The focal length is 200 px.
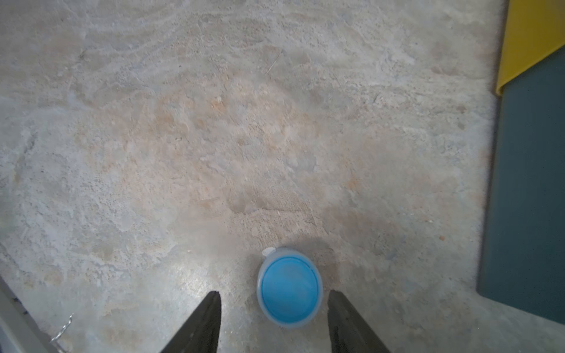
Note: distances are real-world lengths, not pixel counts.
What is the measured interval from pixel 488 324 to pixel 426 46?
192mm

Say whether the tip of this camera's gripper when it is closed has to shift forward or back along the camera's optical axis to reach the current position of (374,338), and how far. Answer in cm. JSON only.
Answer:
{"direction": "back", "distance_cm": 3.0}

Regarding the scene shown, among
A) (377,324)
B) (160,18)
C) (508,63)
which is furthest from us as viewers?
(160,18)

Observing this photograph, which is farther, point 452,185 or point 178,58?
point 178,58

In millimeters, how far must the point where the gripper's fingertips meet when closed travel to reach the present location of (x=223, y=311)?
53

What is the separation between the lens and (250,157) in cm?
14.7

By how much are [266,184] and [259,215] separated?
0.021 metres

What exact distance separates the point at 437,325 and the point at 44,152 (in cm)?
29.8

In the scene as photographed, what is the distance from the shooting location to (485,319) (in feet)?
0.405

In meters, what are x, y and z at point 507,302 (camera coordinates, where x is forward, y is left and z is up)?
(0.114, -0.135, -0.063)

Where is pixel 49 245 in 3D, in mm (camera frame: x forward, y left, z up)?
(137, 157, -39)

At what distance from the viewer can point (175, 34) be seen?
17.0 cm

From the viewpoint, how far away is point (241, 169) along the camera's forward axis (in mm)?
146

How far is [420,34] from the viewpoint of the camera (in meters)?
0.165

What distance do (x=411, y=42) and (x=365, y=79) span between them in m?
0.052

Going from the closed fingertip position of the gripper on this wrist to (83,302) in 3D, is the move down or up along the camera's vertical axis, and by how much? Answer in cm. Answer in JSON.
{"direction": "down", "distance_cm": 2.1}

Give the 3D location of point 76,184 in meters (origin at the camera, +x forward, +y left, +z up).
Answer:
(0.146, 0.146, 0.001)

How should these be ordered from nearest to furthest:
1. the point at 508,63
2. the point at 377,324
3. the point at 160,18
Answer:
the point at 377,324
the point at 508,63
the point at 160,18

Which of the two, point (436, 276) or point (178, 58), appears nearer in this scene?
point (436, 276)

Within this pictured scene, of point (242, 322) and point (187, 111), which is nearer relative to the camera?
point (242, 322)

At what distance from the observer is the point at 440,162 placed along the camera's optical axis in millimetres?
144

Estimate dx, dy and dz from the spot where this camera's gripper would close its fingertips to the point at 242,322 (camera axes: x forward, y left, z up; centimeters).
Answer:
(3.1, 2.1, -3.1)

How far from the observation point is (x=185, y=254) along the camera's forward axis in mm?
135

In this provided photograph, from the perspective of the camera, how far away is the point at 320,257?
5.22 inches

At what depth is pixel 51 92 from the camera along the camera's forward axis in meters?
0.161

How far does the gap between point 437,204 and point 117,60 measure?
27.0 centimetres

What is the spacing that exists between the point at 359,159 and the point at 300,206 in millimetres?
55
